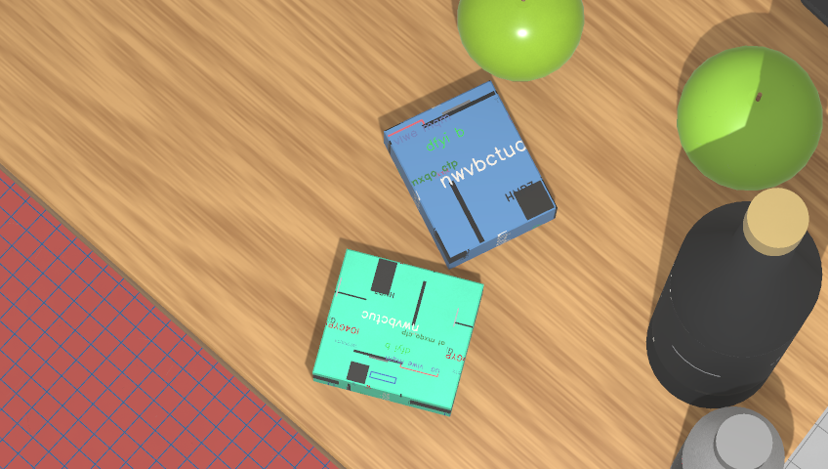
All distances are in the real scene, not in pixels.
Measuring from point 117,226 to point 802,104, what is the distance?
40.4cm

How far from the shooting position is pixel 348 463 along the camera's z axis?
1714 mm

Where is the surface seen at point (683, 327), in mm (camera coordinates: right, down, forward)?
(143, 50, 1585)

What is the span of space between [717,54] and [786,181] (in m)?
0.091

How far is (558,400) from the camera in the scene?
5.655 ft

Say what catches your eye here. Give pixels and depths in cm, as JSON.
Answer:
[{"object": "box", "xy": [470, 174], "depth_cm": 172.8}]

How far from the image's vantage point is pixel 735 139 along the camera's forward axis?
1688mm

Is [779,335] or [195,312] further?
[195,312]

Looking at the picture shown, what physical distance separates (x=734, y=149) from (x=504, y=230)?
0.461 ft

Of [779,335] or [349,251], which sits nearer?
[779,335]

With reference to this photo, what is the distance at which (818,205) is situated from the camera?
1753mm

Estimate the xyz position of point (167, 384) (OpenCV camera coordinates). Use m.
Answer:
(-0.218, 0.133, 2.640)

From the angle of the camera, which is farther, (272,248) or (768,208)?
(272,248)

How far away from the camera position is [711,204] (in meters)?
1.753

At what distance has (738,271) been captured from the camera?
59.07 inches

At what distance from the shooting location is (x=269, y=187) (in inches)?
68.99

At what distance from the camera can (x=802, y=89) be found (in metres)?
1.698

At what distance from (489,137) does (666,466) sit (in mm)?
216
